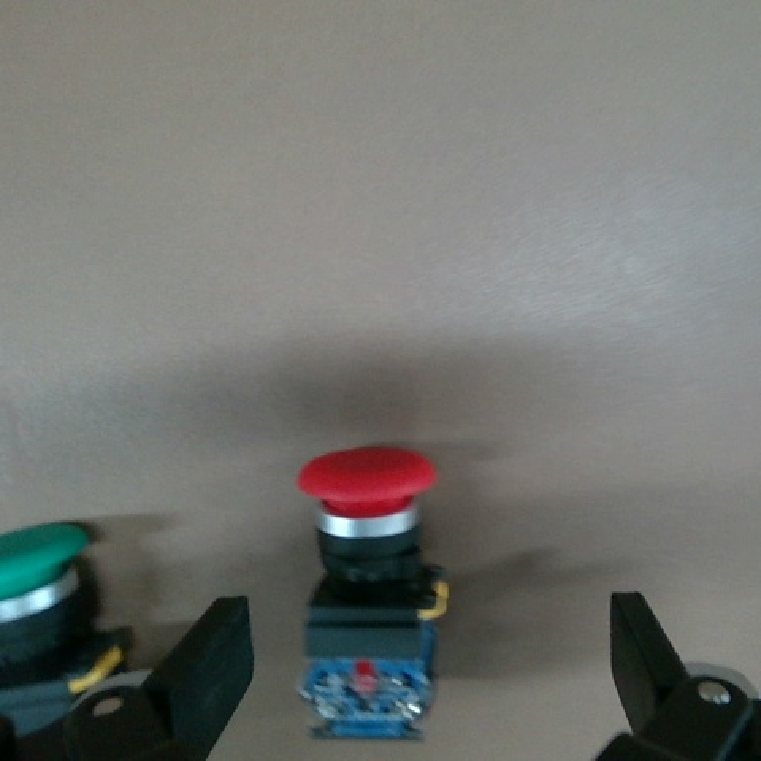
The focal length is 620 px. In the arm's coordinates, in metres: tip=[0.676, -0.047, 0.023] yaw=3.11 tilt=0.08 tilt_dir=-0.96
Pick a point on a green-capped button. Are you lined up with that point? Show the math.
Green-capped button: pixel (3, 566)
Where the gripper would land: (439, 571)
Error right in the image ≈ -0.127 m
Error up in the image ≈ 0.007 m
Image right, in the arm's axes = (cos(yaw), sin(yaw)) = (cos(3.11), sin(3.11)) = (-1.000, 0.032)
Image up, in the arm's axes = (-sin(yaw), cos(yaw)) = (-0.032, -1.000)
Move = error right × image right + error up × image up = -0.127 × (-1.000, 0.032) + 0.007 × (-0.032, -1.000) = (0.127, -0.011) m
New position = tip + move = (0.676, -0.047) + (0.127, -0.011) = (0.803, -0.058) m
Length of the move = √(0.127² + (-0.011)²) = 0.127 m
Lined up (within 0.02 m)? 0.127 ≥ 0.02, so no
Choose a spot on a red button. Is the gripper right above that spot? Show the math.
Red button: pixel (370, 482)
Where the gripper would land: (439, 571)
Error right in the image ≈ -0.019 m
Error up in the image ≈ 0.031 m
Image right, in the arm's axes = (cos(yaw), sin(yaw)) = (cos(3.11), sin(3.11)) = (-1.000, 0.032)
Image up, in the arm's axes = (-sin(yaw), cos(yaw)) = (-0.032, -1.000)
Move = error right × image right + error up × image up = -0.019 × (-1.000, 0.032) + 0.031 × (-0.032, -1.000) = (0.018, -0.032) m
New position = tip + move = (0.676, -0.047) + (0.018, -0.032) = (0.694, -0.079) m
Length of the move = √(0.018² + (-0.032)²) = 0.037 m
Lined up (within 0.02 m)? 0.037 ≥ 0.02, so no
